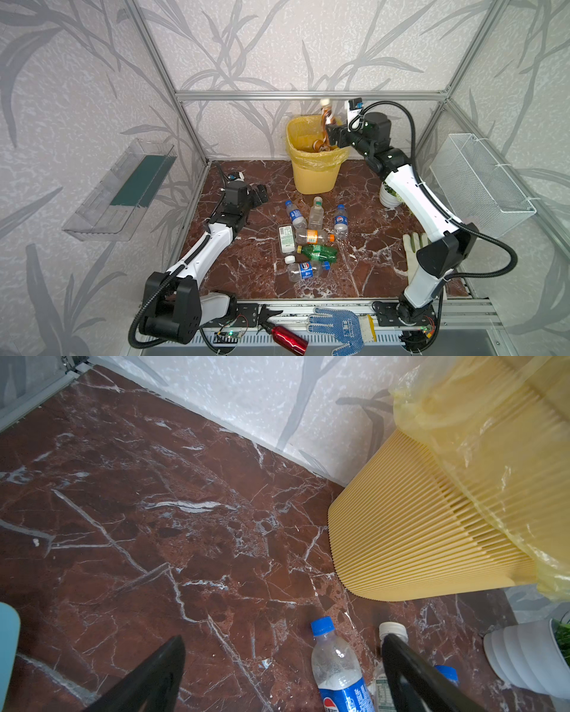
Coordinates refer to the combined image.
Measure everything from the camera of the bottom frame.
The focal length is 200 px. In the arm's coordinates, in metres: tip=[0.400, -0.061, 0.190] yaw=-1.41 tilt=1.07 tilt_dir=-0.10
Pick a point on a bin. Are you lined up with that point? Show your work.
Bin: pixel (432, 529)
Spot straight below the gripper: (218, 659)
Offset right in the image ≈ 0.176 m
Offset up in the image ≈ 0.107 m
Image right, in the arm's axes = (cos(yaw), sin(yaw)) = (cos(-1.41), sin(-1.41)) = (0.160, -0.987)
Image up, in the arm's axes = (-sin(yaw), cos(yaw)) = (0.987, 0.160)
Move = offset right * image right + offset up * image up = 0.176 * (0.160, -0.987) + 0.107 * (0.987, 0.160) = (0.134, -0.157) m
New position = tip + move = (0.400, -0.061) + (0.134, -0.157) = (0.534, -0.218) m
Distance to move = sqrt(0.134^2 + (-0.157)^2) = 0.206 m
Lined up (within 0.02 m)? 0.206 >= 0.02, so no
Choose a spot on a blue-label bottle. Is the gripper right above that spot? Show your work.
Blue-label bottle: pixel (335, 666)
Spot straight below the gripper: (218, 659)
Offset right in the image ≈ 0.133 m
Offset up in the image ≈ -0.008 m
Image right, in the arm's axes = (cos(yaw), sin(yaw)) = (cos(-1.41), sin(-1.41)) = (0.160, -0.987)
Image up, in the arm's axes = (-sin(yaw), cos(yaw)) = (0.987, 0.160)
Move = offset right * image right + offset up * image up = 0.133 * (0.160, -0.987) + (-0.008) * (0.987, 0.160) = (0.013, -0.133) m
New position = tip + move = (0.400, -0.061) + (0.013, -0.133) = (0.413, -0.194) m
Distance to move = sqrt(0.013^2 + (-0.133)^2) = 0.134 m
Lined up (within 0.02 m)? 0.134 >= 0.02, so no
